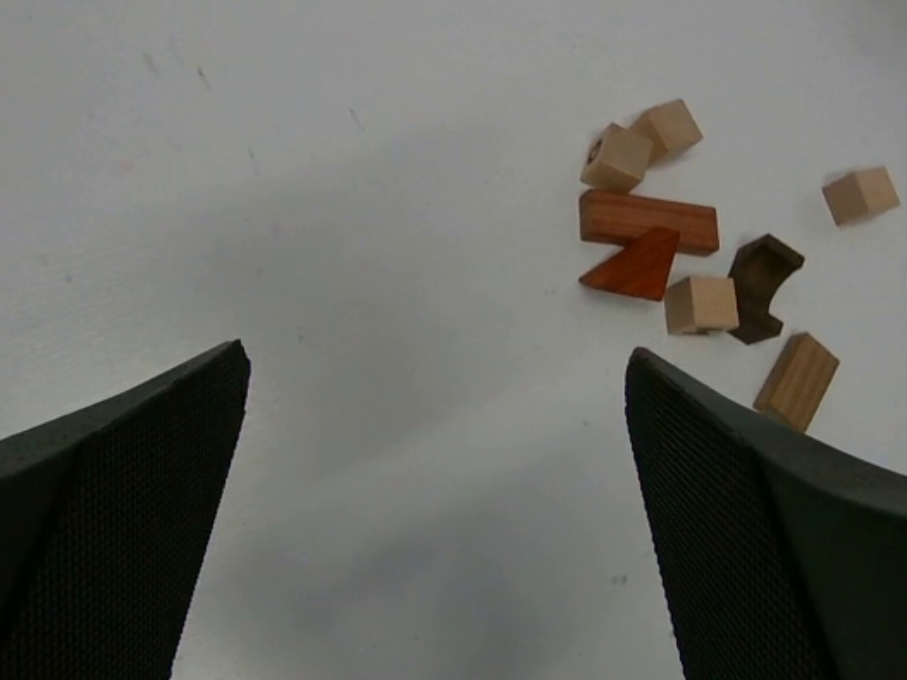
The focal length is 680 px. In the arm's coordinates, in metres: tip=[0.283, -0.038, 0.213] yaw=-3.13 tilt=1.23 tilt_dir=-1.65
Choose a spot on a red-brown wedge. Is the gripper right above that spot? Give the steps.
Red-brown wedge: at (634, 267)
Where the gripper would land: (346, 444)
Offset right in the picture ≈ 0.152 m
Offset up in the picture ≈ 0.101 m
Picture right, in the arm's axes = (cos(yaw), sin(yaw)) = (cos(-3.13), sin(-3.13)) = (-1.000, -0.012)
Picture up, in the arm's axes = (-sin(yaw), cos(yaw)) = (0.012, -1.000)
Move = offset right · picture right + offset up · picture up = 0.152 · (-1.000, -0.012) + 0.101 · (0.012, -1.000) = (-0.151, -0.103) m
Target = tip + move = (0.283, -0.038) + (-0.151, -0.103) = (0.132, -0.141) m
Length of the move = √((-0.151)² + (-0.103)²) = 0.183 m
Lined up (within 0.02 m)? 0.183 ≥ 0.02, so no
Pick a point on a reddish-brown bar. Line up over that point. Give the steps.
Reddish-brown bar: at (647, 221)
Where the gripper would land: (346, 444)
Offset right in the picture ≈ 0.172 m
Offset up in the picture ≈ 0.138 m
Picture right, in the arm's axes = (cos(yaw), sin(yaw)) = (cos(-3.13), sin(-3.13)) = (-1.000, -0.012)
Picture up, in the arm's axes = (-sin(yaw), cos(yaw)) = (0.012, -1.000)
Move = offset right · picture right + offset up · picture up = 0.172 · (-1.000, -0.012) + 0.138 · (0.012, -1.000) = (-0.170, -0.140) m
Target = tip + move = (0.283, -0.038) + (-0.170, -0.140) = (0.113, -0.178) m
Length of the move = √((-0.170)² + (-0.140)²) = 0.220 m
Lined up before moving (within 0.02 m)? 0.220 ≥ 0.02, so no
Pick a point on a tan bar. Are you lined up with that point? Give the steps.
Tan bar: at (795, 381)
Where the gripper would land: (346, 444)
Offset right in the picture ≈ 0.267 m
Offset up in the picture ≈ 0.046 m
Picture right, in the arm's axes = (cos(yaw), sin(yaw)) = (cos(-3.13), sin(-3.13)) = (-1.000, -0.012)
Picture up, in the arm's axes = (-sin(yaw), cos(yaw)) = (0.012, -1.000)
Move = offset right · picture right + offset up · picture up = 0.267 · (-1.000, -0.012) + 0.046 · (0.012, -1.000) = (-0.266, -0.049) m
Target = tip + move = (0.283, -0.038) + (-0.266, -0.049) = (0.017, -0.087) m
Length of the move = √((-0.266)² + (-0.049)²) = 0.270 m
Lined up (within 0.02 m)? 0.270 ≥ 0.02, so no
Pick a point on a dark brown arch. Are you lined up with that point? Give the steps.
Dark brown arch: at (763, 288)
Where the gripper would land: (346, 444)
Offset right in the picture ≈ 0.252 m
Offset up in the picture ≈ 0.104 m
Picture right, in the arm's axes = (cos(yaw), sin(yaw)) = (cos(-3.13), sin(-3.13)) = (-1.000, -0.012)
Picture up, in the arm's axes = (-sin(yaw), cos(yaw)) = (0.012, -1.000)
Move = offset right · picture right + offset up · picture up = 0.252 · (-1.000, -0.012) + 0.104 · (0.012, -1.000) = (-0.251, -0.107) m
Target = tip + move = (0.283, -0.038) + (-0.251, -0.107) = (0.032, -0.145) m
Length of the move = √((-0.251)² + (-0.107)²) = 0.273 m
Lined up (within 0.02 m)? 0.273 ≥ 0.02, so no
